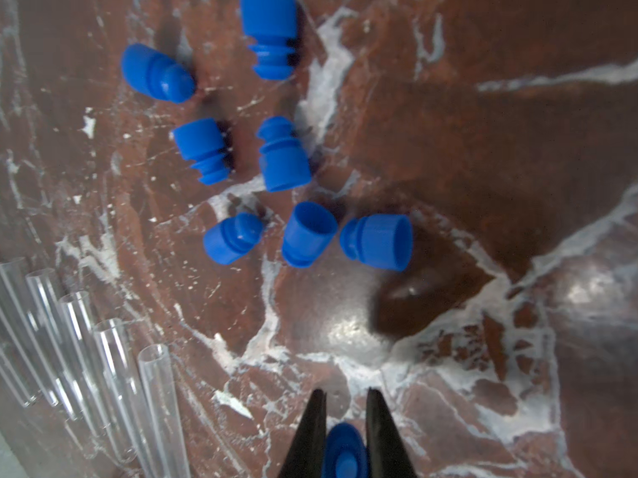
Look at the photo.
**Question:** camera to the blue stopper at [344, 457] distance pls
Report lengths in inches. Format: JSON
**Answer:** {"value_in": 3.2}

**Question:** Is pixel [255, 86] farther from the camera than pixel [117, 153]? Format: JSON
**Answer:** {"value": false}

**Question:** Relative to the camera, is pixel [126, 263] farther off than pixel [416, 297]? Format: JSON
**Answer:** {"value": true}

**Question:** Can you tell how far pixel [587, 216] is from the camera? Report lengths in inches. Format: JSON
**Answer:** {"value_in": 2.6}

**Question:** Out of pixel [635, 334] and pixel [58, 174], which is closer in? Format: JSON
**Answer:** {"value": "pixel [635, 334]"}

**Question:** what's the real distance pixel [58, 174] to pixel [416, 297]
Report lengths in inches. Format: JSON
**Answer:** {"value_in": 8.5}

